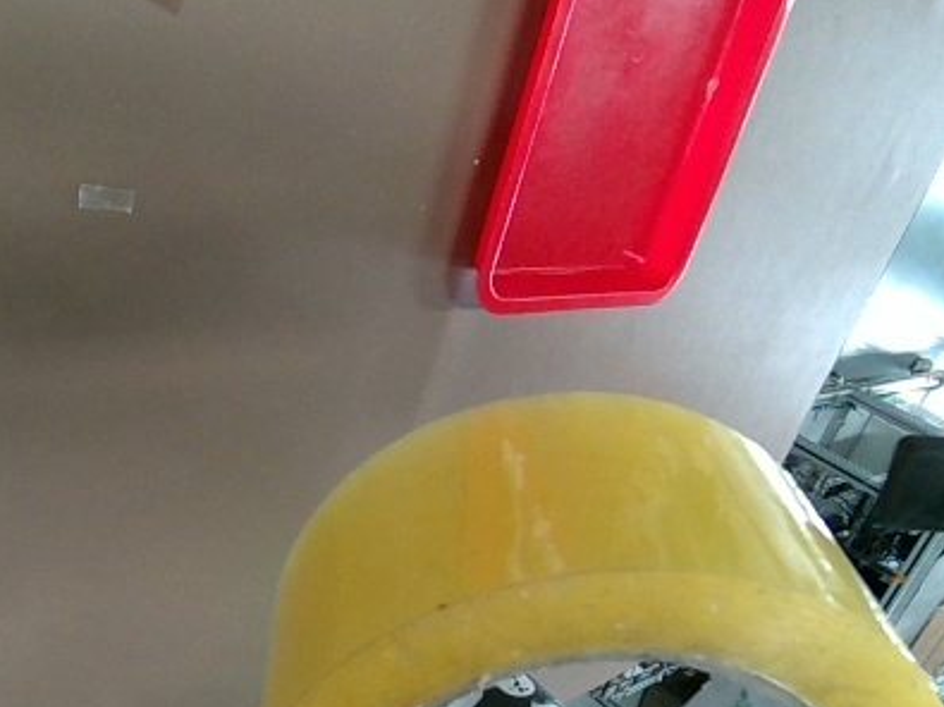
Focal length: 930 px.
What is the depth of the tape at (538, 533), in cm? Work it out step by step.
True span ≈ 9.4 cm
Edges: (268, 673), (934, 696)
Span in the image = √((934 - 268)² + (696 - 673)²) = 666 px
Distance = focal length · true span / span in the image = 930 · 9.4 / 666 = 13.1 cm
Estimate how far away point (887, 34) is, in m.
0.915
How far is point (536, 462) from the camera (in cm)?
13.2
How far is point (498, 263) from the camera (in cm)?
72.3
